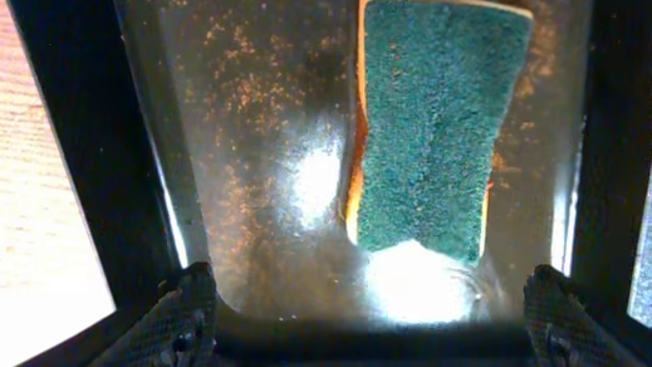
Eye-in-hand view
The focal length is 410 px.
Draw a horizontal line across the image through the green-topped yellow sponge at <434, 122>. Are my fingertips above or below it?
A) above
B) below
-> B) below
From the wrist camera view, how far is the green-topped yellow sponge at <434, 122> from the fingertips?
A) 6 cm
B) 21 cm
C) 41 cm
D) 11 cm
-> A) 6 cm
